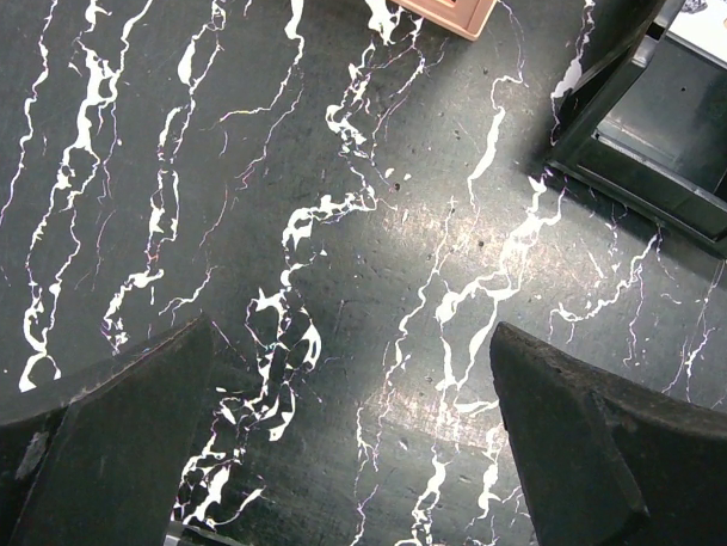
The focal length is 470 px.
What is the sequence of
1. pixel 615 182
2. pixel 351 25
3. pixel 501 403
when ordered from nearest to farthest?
pixel 501 403, pixel 615 182, pixel 351 25

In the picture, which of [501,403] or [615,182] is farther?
[615,182]

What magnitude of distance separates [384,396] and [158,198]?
190mm

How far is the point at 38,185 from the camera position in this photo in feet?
0.964

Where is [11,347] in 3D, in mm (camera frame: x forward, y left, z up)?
(295, 228, -48)

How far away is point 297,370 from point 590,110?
22.0cm

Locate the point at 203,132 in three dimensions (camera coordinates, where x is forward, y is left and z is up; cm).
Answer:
(29.3, 10.1, 8.9)

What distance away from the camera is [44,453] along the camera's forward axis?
0.069 meters

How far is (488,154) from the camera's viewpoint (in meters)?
0.294

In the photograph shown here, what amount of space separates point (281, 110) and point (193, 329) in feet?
0.656

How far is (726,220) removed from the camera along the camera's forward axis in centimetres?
25.1

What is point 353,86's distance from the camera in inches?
11.54

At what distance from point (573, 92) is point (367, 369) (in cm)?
21.7

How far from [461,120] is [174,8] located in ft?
0.641

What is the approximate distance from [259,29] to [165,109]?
0.257ft

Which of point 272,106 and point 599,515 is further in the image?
point 272,106

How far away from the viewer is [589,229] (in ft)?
0.966

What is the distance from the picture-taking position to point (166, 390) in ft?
0.368

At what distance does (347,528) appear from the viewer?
0.296 m

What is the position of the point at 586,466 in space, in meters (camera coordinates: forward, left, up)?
(0.087, -0.042, -0.036)

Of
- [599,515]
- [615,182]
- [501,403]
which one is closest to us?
[599,515]

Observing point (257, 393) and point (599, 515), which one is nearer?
point (599, 515)

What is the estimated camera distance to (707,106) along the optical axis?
11.41 inches
